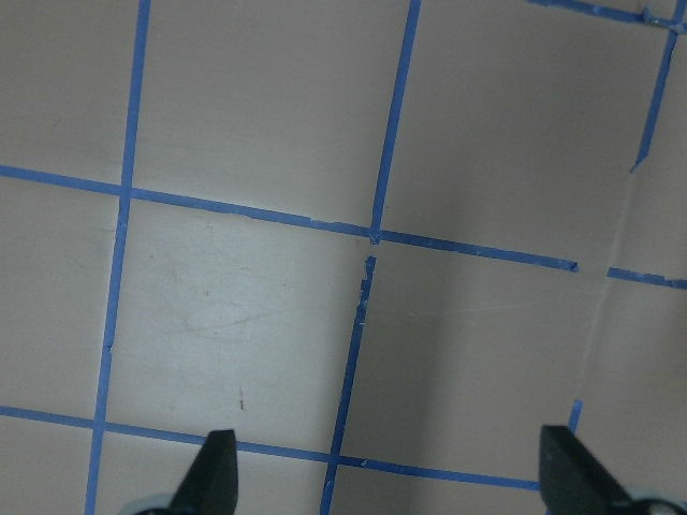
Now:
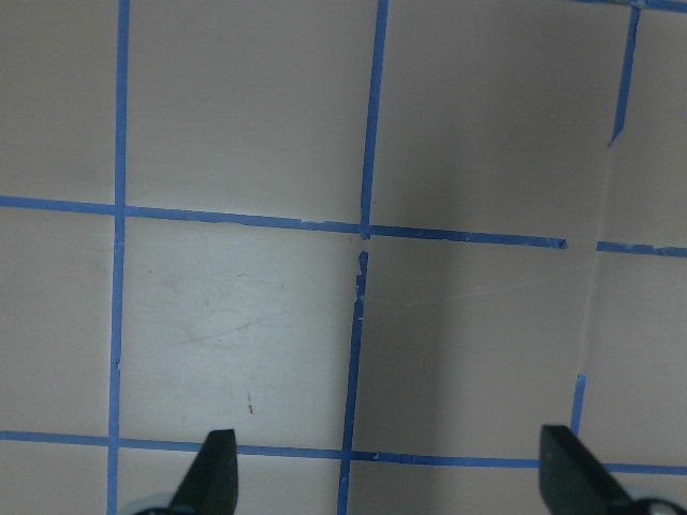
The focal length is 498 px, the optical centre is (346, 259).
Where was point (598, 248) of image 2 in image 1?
[609, 274]
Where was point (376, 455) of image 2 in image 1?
[363, 461]
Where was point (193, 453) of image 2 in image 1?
[180, 444]
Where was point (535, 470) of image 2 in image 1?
[521, 490]
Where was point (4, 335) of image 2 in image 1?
out of view
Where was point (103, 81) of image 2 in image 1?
[119, 56]
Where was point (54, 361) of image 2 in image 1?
[45, 338]
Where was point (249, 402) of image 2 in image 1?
[241, 398]
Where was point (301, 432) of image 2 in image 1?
[290, 433]
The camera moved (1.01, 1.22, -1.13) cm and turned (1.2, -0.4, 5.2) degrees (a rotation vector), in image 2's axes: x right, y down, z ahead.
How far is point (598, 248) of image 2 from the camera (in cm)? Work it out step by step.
In image 1: (609, 274)
Lens distortion: small
Without the rotation = (609, 274) rotated by (-1.2, 0.4, -5.2) degrees = (614, 260)
Parallax in x = 614 - 598 = 16 px
Pixels from centre = 614 - 346 = 268 px
Depth = (focal length * move right - pixels from centre * move ahead) / parallax = (498 * 1.01 - 268 * (-1.13)) / 16 = (502.98 - (-302.84)) / 16 = 805.82 / 16 = 50.4 cm
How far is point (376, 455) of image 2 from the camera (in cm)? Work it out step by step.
In image 1: (363, 461)
Lens distortion: small
Without the rotation = (363, 461) rotated by (-1.2, 0.4, -5.2) degrees = (386, 471)
Parallax in y = 471 - 455 = 16 px
Pixels from centre = 471 - 259 = 212 px
Depth = (focal length * move down - pixels from centre * move ahead) / parallax = (498 * 1.22 - 212 * (-1.13)) / 16 = (607.56 - (-239.56)) / 16 = 847.12 / 16 = 52.9 cm
